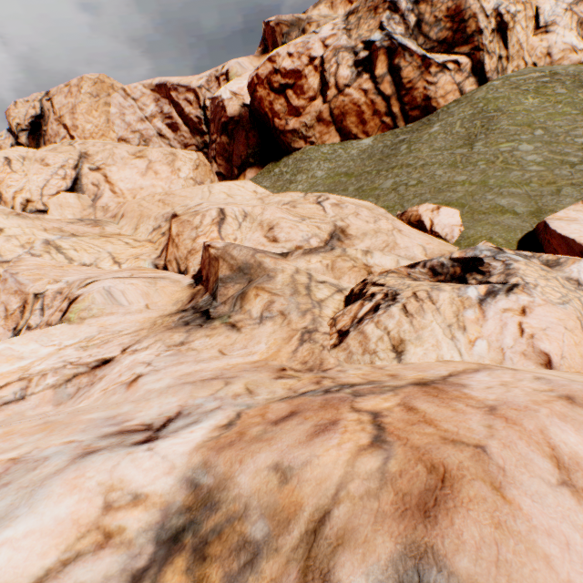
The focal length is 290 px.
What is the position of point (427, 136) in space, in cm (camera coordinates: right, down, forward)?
(1243, -1418, 2661)

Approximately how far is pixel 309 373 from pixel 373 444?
10.8 feet

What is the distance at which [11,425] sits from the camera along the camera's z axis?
12.6ft

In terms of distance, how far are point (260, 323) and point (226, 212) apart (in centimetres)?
840

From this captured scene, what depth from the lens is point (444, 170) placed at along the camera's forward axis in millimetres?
20422

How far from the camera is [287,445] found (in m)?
2.54

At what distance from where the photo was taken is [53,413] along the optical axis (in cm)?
555

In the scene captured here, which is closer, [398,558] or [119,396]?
[398,558]

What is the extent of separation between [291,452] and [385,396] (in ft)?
4.35

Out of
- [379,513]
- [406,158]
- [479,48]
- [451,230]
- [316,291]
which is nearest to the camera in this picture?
[379,513]

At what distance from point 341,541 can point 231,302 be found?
317 inches

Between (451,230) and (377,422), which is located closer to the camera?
(377,422)

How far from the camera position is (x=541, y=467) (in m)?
1.87

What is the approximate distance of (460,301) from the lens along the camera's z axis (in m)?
5.66

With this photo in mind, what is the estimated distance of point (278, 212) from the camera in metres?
14.9

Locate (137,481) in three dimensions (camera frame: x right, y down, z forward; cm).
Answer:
(-142, 174, 267)

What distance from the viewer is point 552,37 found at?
34.7m

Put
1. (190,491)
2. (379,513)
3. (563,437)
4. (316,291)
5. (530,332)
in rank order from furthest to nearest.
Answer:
(316,291) > (530,332) > (190,491) > (563,437) > (379,513)

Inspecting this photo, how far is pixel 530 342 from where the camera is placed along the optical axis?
512cm

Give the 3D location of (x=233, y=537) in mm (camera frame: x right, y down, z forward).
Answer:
(-404, 1720, 2035)

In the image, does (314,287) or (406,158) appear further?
(406,158)

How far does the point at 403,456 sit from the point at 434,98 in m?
39.3

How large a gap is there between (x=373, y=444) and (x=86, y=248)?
17.8 metres
